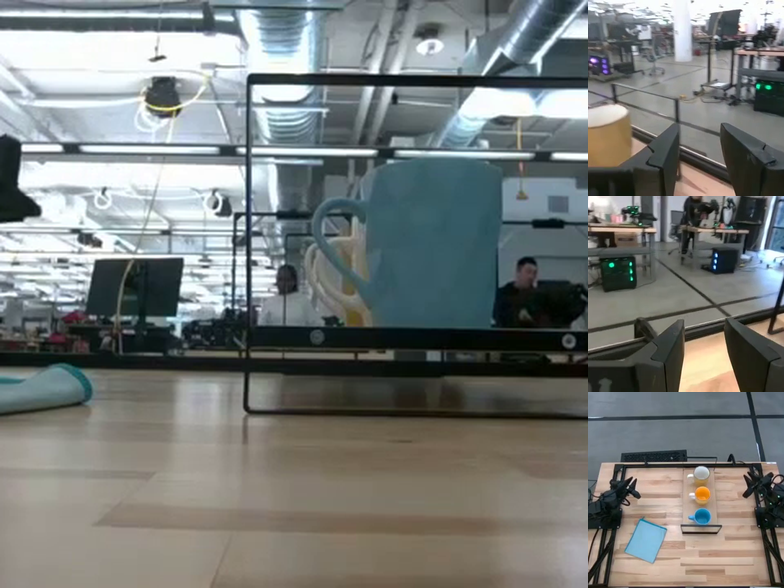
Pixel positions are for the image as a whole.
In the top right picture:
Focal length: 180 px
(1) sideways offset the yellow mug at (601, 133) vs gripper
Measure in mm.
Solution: I'd say 130 mm left.
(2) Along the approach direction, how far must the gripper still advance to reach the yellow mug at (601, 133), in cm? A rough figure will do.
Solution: Close to 13 cm.
